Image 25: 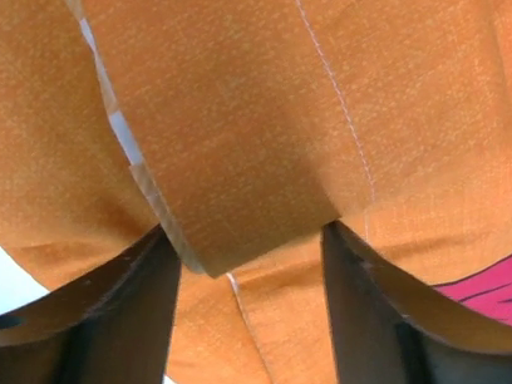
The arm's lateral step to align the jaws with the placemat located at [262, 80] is 0.4 cm right.
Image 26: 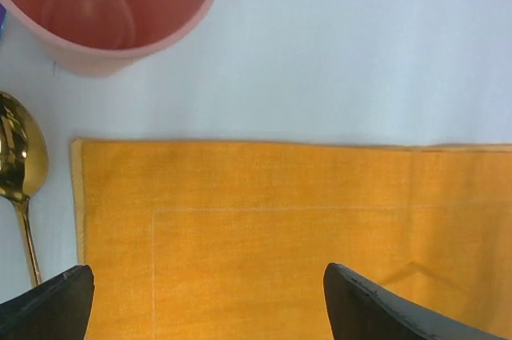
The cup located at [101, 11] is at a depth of 25.0 cm.
